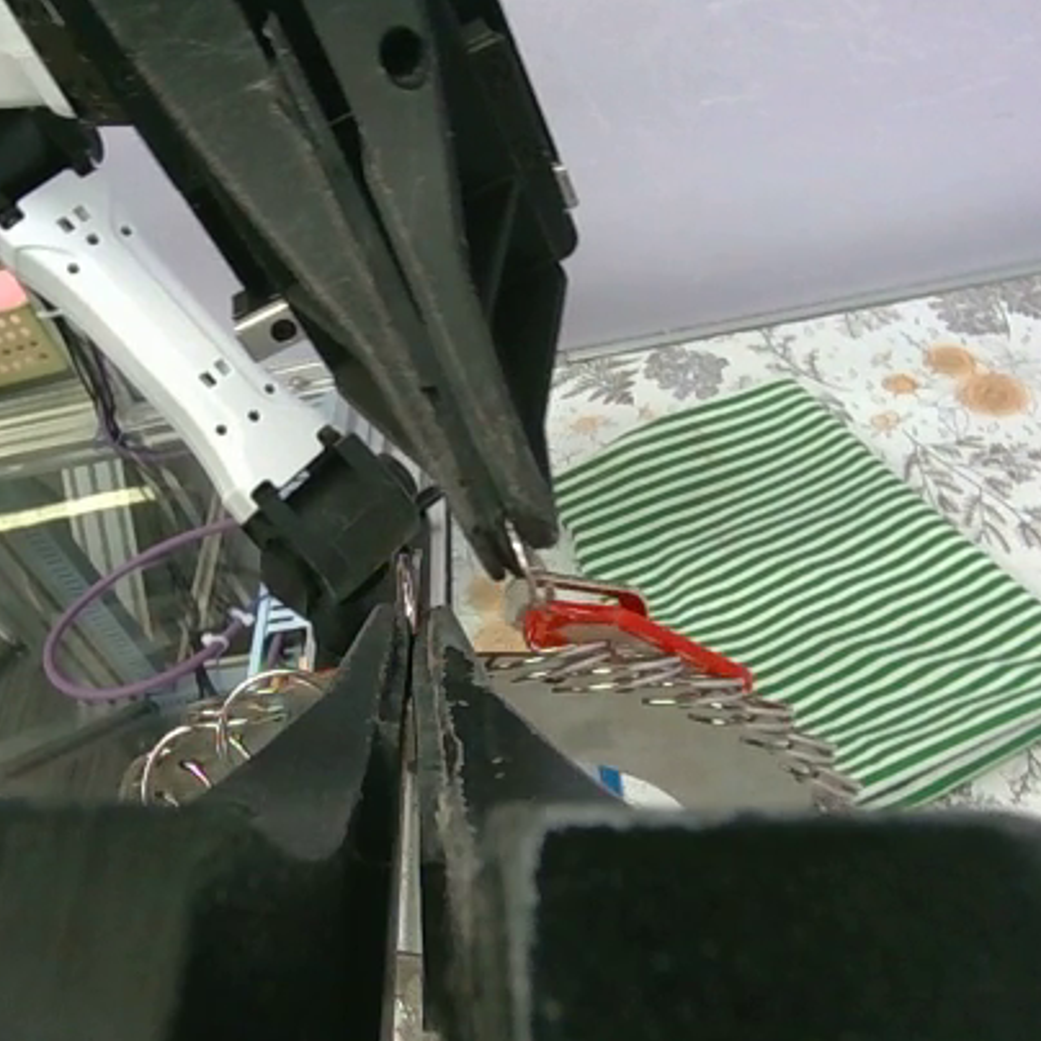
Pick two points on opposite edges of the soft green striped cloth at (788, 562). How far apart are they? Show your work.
Physical size ≈ 27.4 cm
Endpoints: (638, 431), (1008, 756)
Size in pixels = sqrt((1008 - 638)^2 + (756 - 431)^2) = 492 px
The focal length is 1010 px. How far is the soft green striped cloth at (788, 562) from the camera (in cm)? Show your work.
Depth = focal length * physical size / size in pixels = 1010 * 27.4 / 492 = 56.2 cm
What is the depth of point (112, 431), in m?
0.854
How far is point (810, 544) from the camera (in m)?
0.583
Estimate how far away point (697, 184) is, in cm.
74.3
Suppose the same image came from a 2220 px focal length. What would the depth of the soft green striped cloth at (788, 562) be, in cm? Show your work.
Depth = focal length * physical size / size in pixels = 2220 * 27.4 / 492 = 123.6 cm
